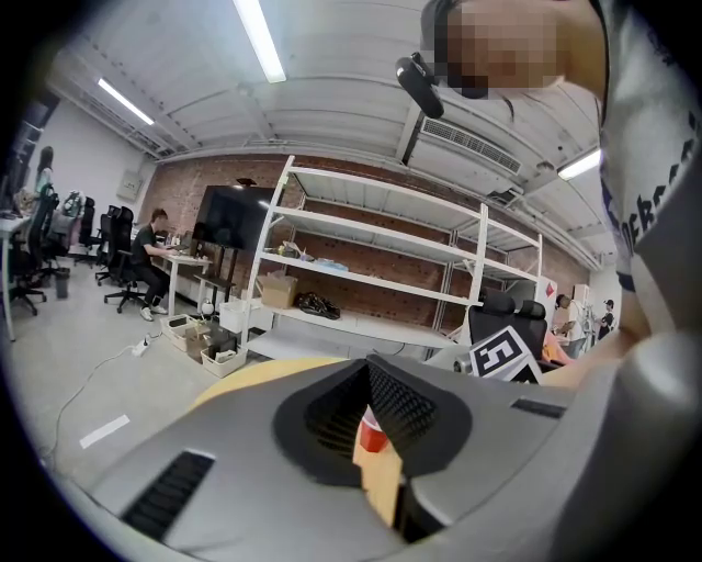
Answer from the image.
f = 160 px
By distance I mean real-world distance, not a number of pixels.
**how far pixel <297, 148> from pixel <282, 267>**
157 cm.

**Which object, pixel <297, 148> or pixel <398, 198>, has more distance to the camera?**
Pixel <297, 148>.

**Is pixel <259, 370> less than 20 cm away from where the picture was taken?**
No.

**Camera-to-pixel <212, 251> range?**
172 cm.

**Need depth of pixel <248, 277> from the camera.**
180 cm.

**So how far away from us is pixel <282, 267> in this picture?**
179 cm.

